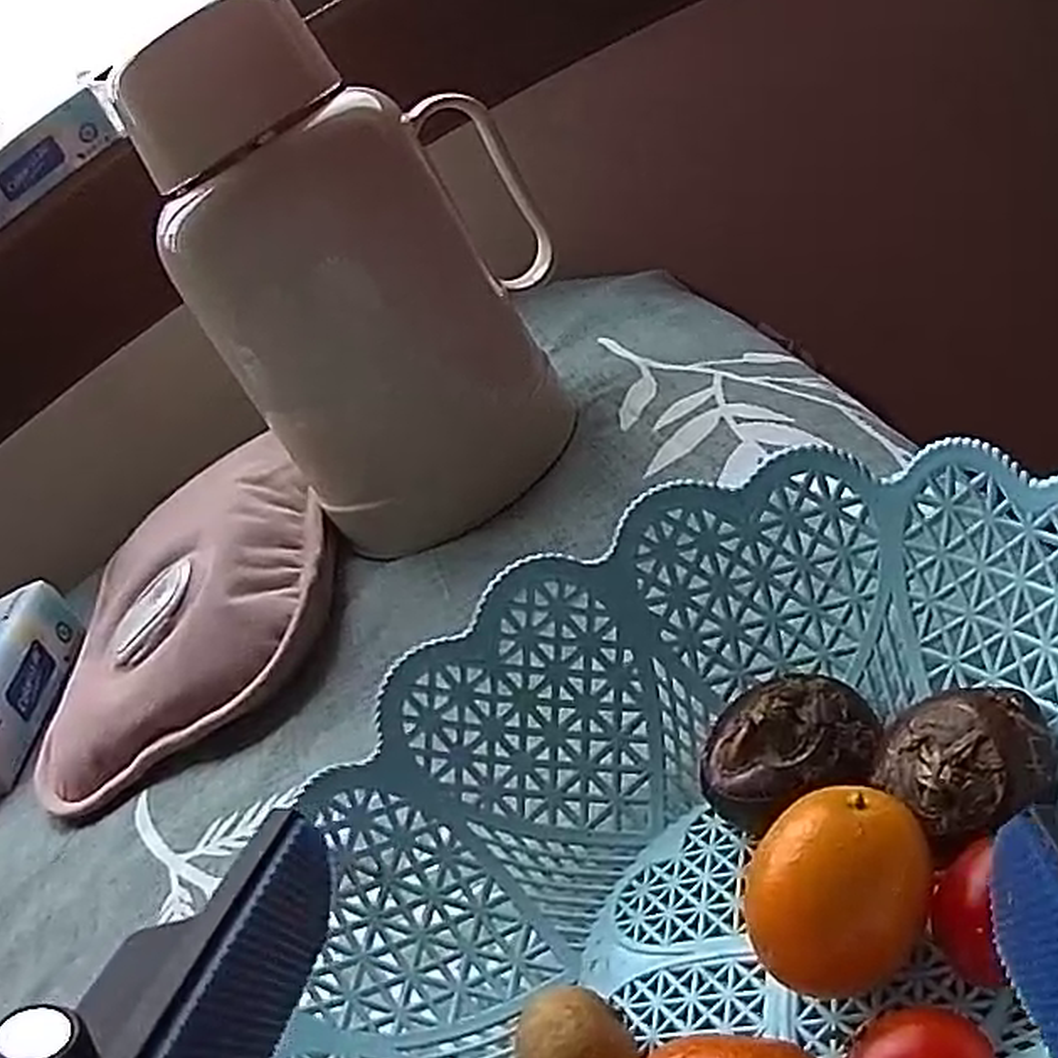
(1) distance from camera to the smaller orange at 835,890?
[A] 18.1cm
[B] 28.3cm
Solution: A
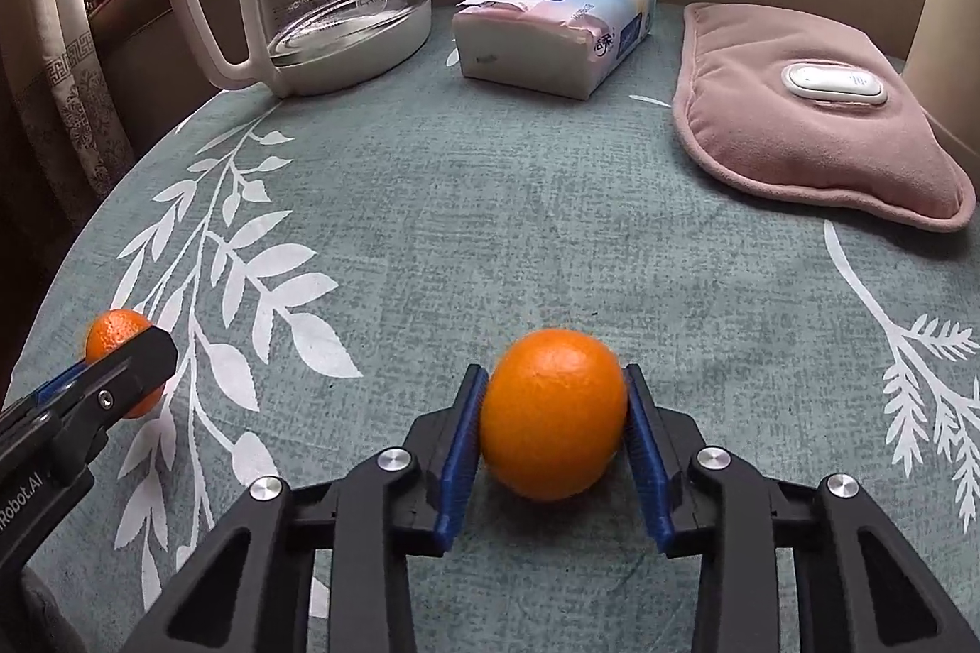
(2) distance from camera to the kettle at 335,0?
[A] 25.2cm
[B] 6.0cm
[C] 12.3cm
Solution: A
